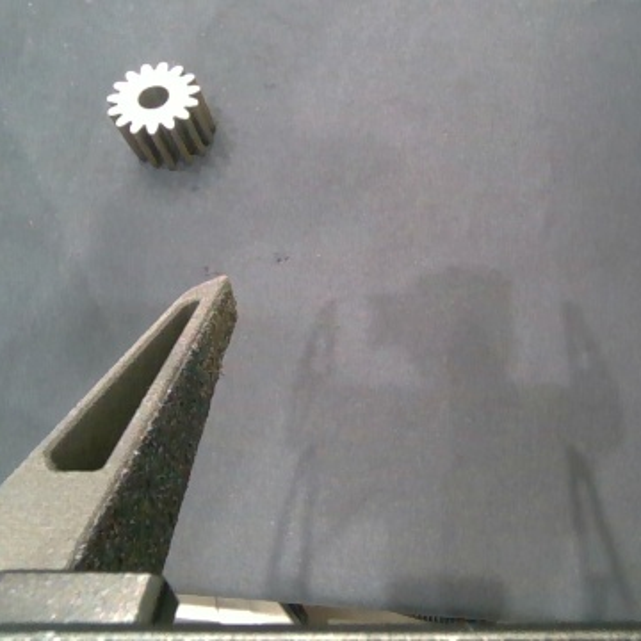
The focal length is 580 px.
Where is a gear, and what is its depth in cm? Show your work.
Pixel: (157, 113)
Edges: (139, 74), (188, 161)
Size in pixels = √((188 - 139)² + (161 - 74)²) = 100 px
Physical size ≈ 4.4 cm
Distance = focal length × physical size / size in pixels = 580 × 4.4 / 100 = 25.5 cm
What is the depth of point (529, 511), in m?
0.21
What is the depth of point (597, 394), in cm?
23.2
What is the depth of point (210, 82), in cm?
29.7
